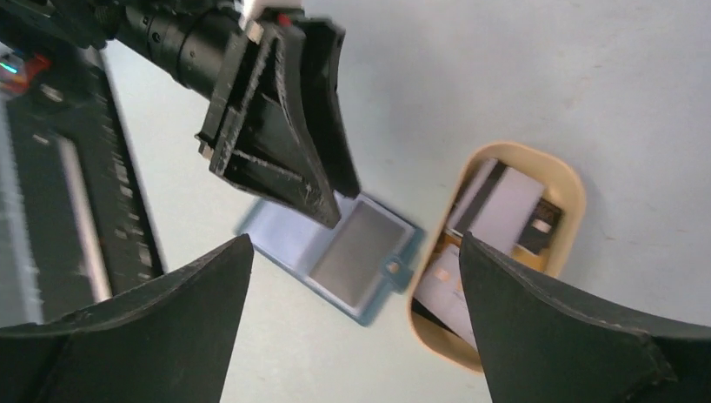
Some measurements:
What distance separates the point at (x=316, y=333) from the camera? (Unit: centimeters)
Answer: 33.9 centimeters
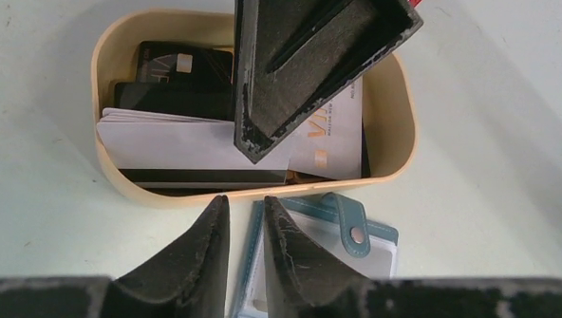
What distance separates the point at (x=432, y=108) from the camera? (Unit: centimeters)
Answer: 33.0 centimeters
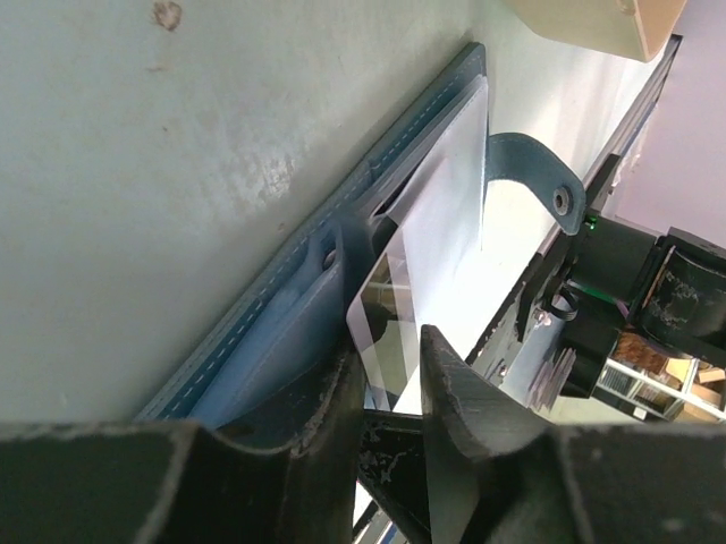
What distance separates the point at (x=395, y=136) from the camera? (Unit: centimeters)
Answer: 12.3 centimeters
